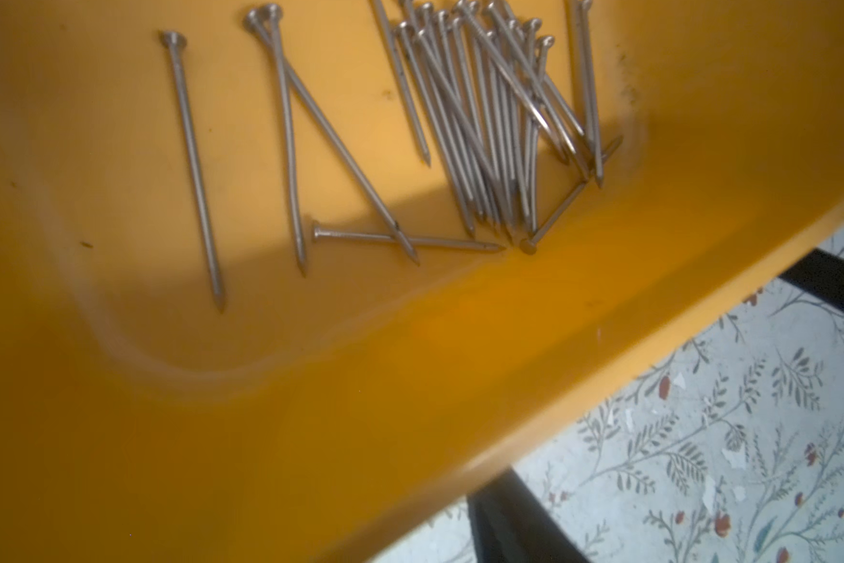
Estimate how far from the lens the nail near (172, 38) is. 91mm
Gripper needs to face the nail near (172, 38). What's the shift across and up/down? 59mm left, then 102mm up
